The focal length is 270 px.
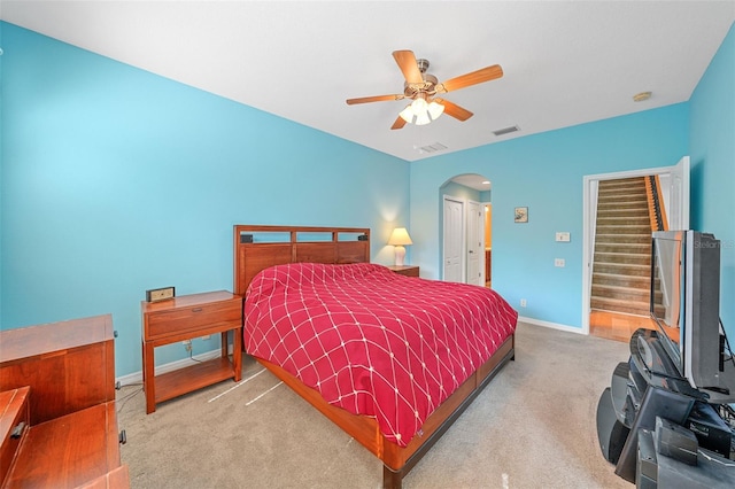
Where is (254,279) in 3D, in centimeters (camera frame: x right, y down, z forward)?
(-114, 35, 278)

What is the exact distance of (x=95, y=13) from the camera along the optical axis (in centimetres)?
184

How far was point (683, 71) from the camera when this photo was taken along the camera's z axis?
2.41 meters

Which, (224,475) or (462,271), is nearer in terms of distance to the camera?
(224,475)

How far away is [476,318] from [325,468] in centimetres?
143

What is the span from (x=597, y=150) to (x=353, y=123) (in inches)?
122

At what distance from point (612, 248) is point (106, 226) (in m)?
7.54

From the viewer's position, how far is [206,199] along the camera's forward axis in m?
2.78

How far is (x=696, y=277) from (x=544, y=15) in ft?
5.92

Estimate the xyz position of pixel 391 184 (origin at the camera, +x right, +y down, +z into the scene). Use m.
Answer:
(0.42, -1.08, 4.92)

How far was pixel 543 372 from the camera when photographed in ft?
8.48

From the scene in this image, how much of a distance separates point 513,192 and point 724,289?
2.45m

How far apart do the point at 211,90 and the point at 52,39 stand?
41.8 inches

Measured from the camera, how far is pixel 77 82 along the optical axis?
2.14 metres

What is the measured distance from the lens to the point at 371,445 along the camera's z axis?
4.84 ft

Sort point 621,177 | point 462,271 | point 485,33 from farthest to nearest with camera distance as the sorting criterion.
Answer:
point 462,271 → point 621,177 → point 485,33

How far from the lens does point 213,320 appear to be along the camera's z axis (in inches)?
91.0

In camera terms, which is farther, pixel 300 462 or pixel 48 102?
pixel 48 102

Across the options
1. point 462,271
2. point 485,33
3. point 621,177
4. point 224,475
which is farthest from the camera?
point 462,271

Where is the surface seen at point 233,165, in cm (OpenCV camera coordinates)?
(-144, -85, 296)

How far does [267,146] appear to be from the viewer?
10.6 ft

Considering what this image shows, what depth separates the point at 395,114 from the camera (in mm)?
3285

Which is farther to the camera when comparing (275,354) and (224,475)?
(275,354)
